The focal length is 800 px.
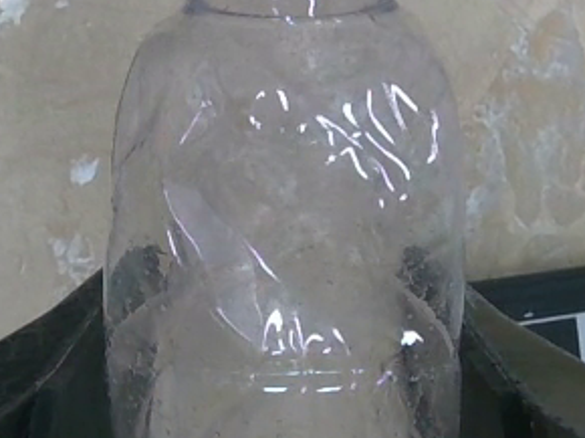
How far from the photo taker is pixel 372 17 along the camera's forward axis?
89mm

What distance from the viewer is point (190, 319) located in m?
0.09

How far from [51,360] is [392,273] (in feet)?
0.13

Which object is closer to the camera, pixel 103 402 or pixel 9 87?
pixel 103 402

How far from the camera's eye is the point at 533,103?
29.6 cm

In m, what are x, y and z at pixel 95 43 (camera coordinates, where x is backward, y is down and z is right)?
(-0.263, -0.059, -0.066)

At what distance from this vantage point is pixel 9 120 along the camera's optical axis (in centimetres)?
25.7

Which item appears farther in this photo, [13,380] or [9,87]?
[9,87]

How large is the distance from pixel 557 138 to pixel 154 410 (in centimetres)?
24.1

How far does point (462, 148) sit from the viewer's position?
28.8 cm

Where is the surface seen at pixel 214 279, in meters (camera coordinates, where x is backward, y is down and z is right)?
(-0.087, 0.007, -0.009)

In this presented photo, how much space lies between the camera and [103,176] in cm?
26.3

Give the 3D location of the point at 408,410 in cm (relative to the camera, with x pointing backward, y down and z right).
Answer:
(-9.3, 2.2, 1.3)

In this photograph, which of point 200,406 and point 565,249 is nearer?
point 200,406

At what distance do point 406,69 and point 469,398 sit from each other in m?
0.04

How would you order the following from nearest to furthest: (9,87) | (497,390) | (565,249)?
(497,390) < (9,87) < (565,249)

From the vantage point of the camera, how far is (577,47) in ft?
0.98

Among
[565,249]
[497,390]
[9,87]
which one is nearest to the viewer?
[497,390]

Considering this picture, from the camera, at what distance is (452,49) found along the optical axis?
0.948ft

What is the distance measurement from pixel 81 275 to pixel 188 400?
18.0 centimetres

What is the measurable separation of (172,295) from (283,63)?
0.03 metres

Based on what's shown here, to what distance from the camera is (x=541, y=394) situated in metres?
0.08
